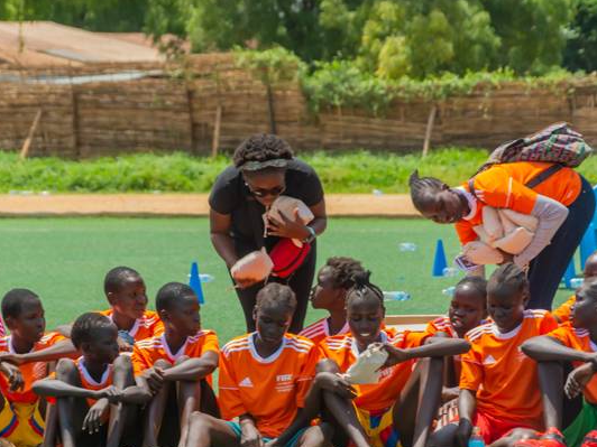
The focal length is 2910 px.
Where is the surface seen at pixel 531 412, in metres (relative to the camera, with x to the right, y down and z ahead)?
(1.12, 0.91, 13.93)

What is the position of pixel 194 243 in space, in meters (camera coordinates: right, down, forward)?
(-1.29, 0.25, 36.06)

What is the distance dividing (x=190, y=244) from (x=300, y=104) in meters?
18.8

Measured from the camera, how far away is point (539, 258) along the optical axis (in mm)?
15864

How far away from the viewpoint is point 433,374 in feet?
45.3

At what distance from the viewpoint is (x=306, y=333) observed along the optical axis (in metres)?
15.3

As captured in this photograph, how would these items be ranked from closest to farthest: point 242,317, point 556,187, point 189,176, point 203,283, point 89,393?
point 89,393 < point 556,187 < point 242,317 < point 203,283 < point 189,176

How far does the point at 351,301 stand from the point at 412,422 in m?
0.69

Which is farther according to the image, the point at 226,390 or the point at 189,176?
the point at 189,176

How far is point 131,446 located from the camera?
45.7ft

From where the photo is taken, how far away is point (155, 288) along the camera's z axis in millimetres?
27776

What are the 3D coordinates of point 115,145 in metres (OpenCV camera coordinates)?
(-3.56, -1.53, 56.43)

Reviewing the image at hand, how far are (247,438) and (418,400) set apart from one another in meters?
0.85

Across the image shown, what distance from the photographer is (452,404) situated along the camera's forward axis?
47.2ft

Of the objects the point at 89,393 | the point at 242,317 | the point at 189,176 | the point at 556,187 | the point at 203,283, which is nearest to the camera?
the point at 89,393

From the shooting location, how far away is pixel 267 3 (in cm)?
7163

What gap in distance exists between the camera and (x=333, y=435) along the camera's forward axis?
541 inches

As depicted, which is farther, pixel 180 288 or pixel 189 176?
pixel 189 176

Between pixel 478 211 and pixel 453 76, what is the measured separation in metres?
38.2

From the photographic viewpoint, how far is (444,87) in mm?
52670

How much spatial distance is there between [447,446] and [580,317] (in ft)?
2.89

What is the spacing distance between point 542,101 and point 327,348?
123 feet
